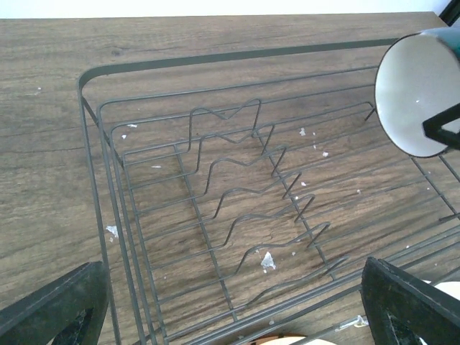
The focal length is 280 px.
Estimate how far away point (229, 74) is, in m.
0.440
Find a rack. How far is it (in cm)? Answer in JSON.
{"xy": [240, 168], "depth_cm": 35.4}
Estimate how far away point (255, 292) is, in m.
0.282
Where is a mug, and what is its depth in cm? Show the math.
Position in the image: (417, 78)
Edges: (417, 33), (417, 157)
Apparent size = 157 - 33 = 124 px
True size ≈ 11.0 cm
Distance = focal length × true size / apparent size = 280 × 11.0 / 124 = 24.8 cm
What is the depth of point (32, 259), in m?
0.263
